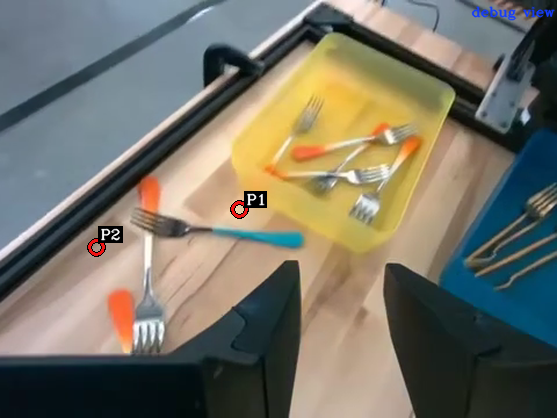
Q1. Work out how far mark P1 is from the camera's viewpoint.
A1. Roughly 42.1 centimetres.

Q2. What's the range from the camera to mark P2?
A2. Roughly 38.4 centimetres.

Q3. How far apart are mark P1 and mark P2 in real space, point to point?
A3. Roughly 14.6 centimetres.

